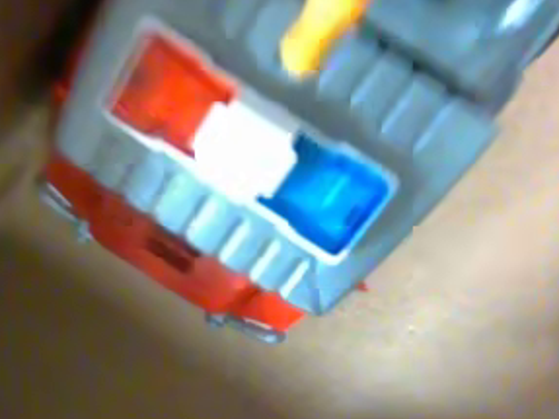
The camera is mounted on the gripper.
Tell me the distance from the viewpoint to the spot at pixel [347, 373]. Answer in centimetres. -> 15.2
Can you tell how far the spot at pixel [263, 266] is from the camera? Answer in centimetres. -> 7.4
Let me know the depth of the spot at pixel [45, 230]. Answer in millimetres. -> 141
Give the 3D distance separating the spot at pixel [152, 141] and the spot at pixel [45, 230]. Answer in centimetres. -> 8.6
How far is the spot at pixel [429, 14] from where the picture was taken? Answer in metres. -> 0.067
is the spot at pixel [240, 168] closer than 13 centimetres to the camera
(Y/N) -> Y
